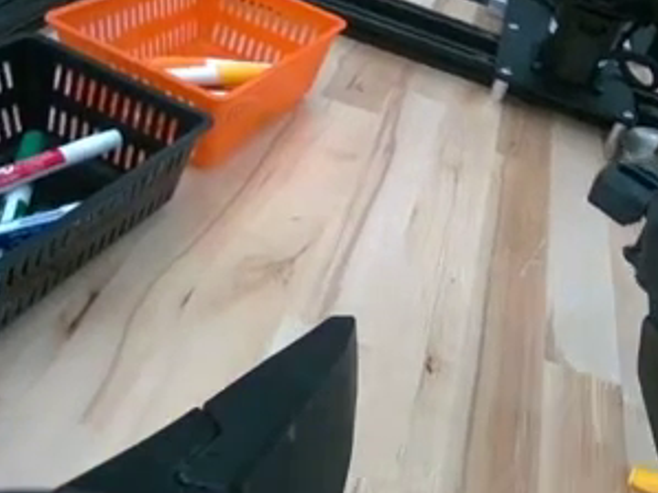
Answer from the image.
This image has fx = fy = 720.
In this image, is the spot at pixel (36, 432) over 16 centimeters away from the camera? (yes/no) Yes
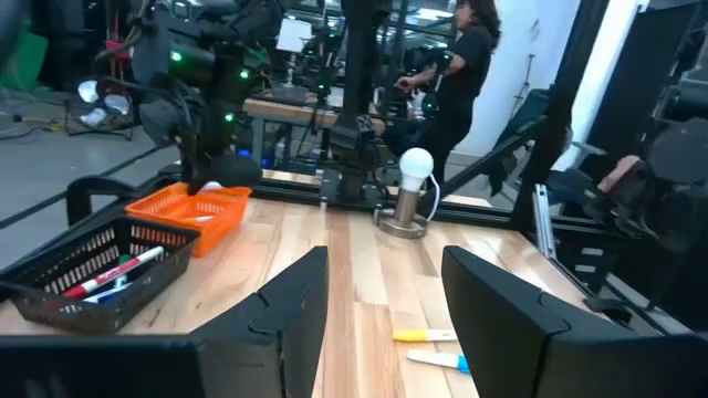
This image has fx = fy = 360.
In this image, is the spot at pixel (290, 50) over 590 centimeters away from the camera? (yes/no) No
